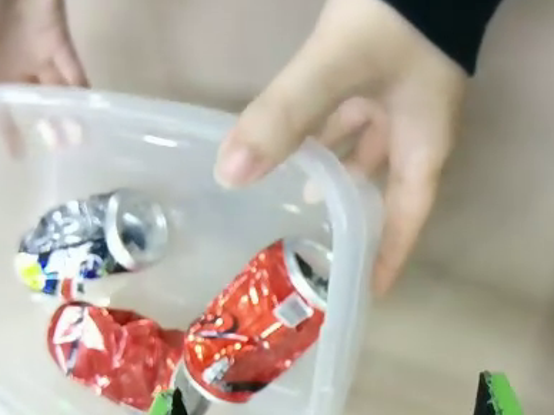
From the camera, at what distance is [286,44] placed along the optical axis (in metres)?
0.40

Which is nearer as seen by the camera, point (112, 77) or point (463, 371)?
point (463, 371)

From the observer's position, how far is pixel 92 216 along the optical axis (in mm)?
321

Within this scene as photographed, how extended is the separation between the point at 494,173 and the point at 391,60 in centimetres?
16.8

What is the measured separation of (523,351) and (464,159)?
0.14 m

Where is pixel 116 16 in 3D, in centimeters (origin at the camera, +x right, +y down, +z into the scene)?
(-16.0, -19.2, 47.7)

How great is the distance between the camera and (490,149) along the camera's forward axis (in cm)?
33.6

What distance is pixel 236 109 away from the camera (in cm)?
42.2

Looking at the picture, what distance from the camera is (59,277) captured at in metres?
0.33

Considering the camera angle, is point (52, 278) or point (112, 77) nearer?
point (52, 278)

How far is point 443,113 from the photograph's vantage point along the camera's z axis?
22.1 centimetres

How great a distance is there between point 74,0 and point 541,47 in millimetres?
456

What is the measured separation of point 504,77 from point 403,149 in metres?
0.15

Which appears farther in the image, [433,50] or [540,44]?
[540,44]

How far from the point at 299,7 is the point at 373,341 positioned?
26.8cm

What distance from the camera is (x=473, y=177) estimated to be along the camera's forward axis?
0.34 m

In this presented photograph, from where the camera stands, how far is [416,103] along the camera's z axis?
0.718 ft

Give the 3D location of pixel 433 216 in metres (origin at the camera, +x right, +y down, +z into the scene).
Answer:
(0.110, 0.005, 0.356)

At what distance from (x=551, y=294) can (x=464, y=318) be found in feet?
0.22

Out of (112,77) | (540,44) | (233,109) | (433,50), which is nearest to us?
(433,50)

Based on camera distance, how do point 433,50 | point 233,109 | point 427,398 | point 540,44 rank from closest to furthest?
point 433,50
point 540,44
point 427,398
point 233,109

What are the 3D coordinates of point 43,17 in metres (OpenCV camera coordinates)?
(-0.157, -0.130, 0.309)

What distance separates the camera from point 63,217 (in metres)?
0.33
